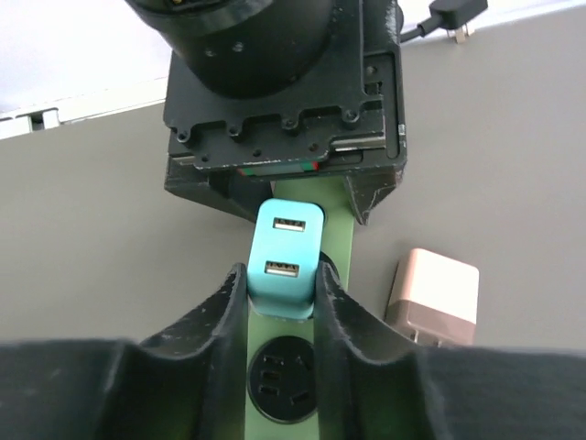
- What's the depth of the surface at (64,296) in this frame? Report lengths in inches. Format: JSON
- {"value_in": 7.6}
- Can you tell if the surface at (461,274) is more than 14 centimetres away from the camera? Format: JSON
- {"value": true}
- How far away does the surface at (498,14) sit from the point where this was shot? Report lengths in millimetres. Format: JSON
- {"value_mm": 326}
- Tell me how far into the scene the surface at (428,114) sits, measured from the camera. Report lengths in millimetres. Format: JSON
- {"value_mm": 269}
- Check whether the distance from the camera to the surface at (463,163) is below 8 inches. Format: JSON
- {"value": false}
